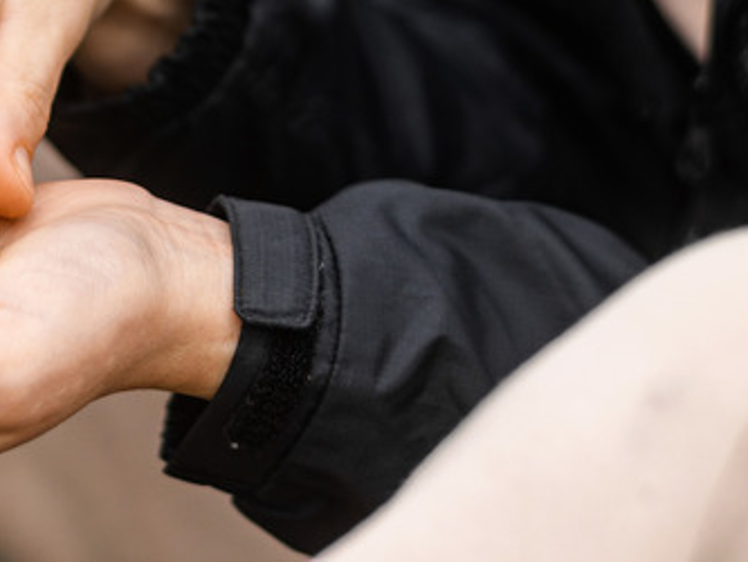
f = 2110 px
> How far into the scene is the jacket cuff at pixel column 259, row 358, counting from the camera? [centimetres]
About 51.2 centimetres.
